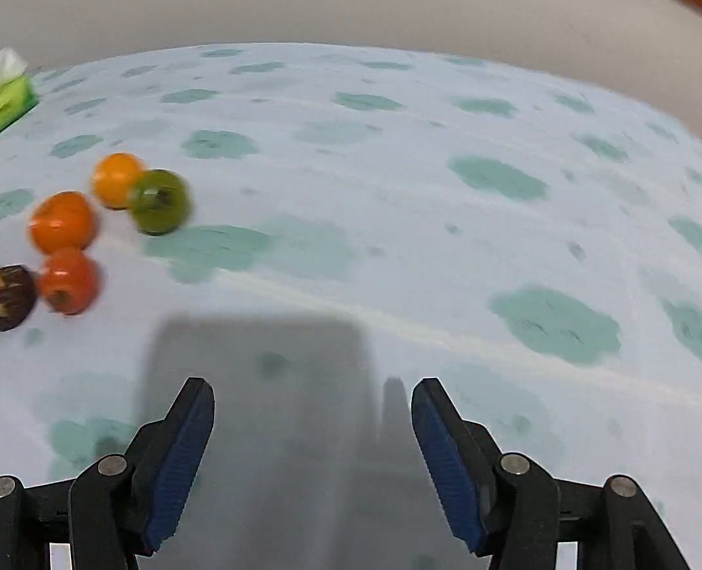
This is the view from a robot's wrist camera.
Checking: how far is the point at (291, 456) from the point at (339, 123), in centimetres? Approximately 25.9 centimetres.
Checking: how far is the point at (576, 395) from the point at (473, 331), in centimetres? Approximately 5.4 centimetres.
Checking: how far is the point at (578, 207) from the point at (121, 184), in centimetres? Approximately 29.5 centimetres.
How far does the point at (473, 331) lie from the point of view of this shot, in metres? 0.167 metres.
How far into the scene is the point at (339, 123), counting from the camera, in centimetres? It's roughly 30.5 centimetres from the lens.
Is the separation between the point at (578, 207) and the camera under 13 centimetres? no
